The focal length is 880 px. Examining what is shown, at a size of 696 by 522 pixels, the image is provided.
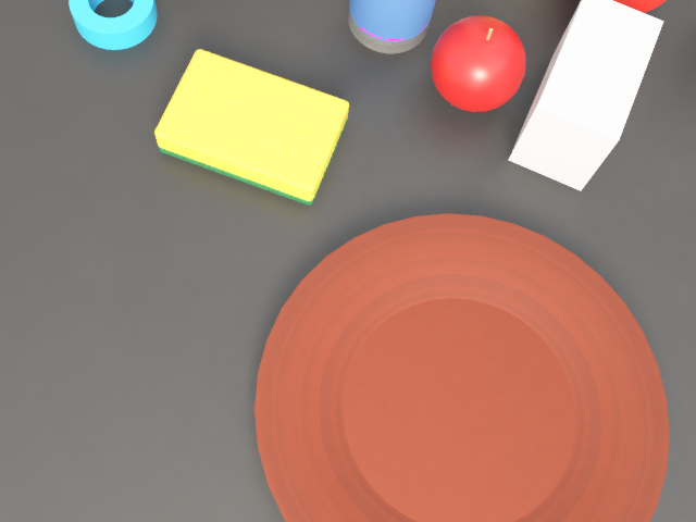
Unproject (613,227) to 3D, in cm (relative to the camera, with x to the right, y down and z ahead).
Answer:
(18.3, -2.3, 60.5)

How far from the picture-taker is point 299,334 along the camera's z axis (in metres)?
0.546

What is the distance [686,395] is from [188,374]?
12.53 inches

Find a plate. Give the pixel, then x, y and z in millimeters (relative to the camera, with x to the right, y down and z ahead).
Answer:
(459, 384), at (70, 78, 554)

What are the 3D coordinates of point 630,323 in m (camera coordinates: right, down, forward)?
(0.180, 0.040, 0.561)

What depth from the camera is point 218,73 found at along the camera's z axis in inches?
23.46

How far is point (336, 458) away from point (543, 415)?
0.133 metres

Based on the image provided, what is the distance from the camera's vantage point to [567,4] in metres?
0.668

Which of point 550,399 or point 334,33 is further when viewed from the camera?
point 334,33

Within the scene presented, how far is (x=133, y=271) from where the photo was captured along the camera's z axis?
568 millimetres

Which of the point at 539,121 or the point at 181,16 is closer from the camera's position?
the point at 539,121

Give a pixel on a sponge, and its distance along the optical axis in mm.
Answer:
(252,126), 584 mm

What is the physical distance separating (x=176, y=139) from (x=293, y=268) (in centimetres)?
11.4

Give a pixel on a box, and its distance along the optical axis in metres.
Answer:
(586,91), 0.553 metres

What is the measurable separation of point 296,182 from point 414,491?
0.208 meters

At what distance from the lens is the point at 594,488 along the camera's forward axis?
0.531m

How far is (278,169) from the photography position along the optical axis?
0.574 metres

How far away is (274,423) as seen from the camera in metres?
0.524

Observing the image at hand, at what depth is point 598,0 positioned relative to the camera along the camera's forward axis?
57.9cm

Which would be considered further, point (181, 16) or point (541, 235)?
point (181, 16)
